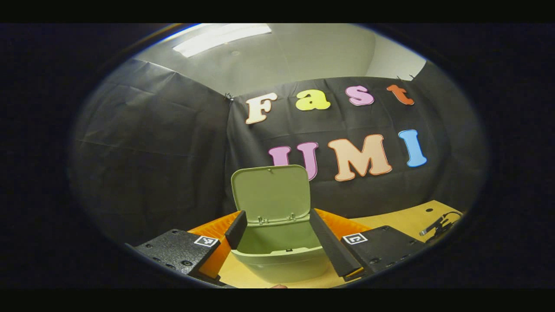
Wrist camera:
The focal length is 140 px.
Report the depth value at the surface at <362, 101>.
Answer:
73.9 cm or so.
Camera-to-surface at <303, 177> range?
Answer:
Estimated at 34.3 cm.
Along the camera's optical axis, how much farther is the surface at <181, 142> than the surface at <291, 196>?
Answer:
The gap is 29.1 cm.
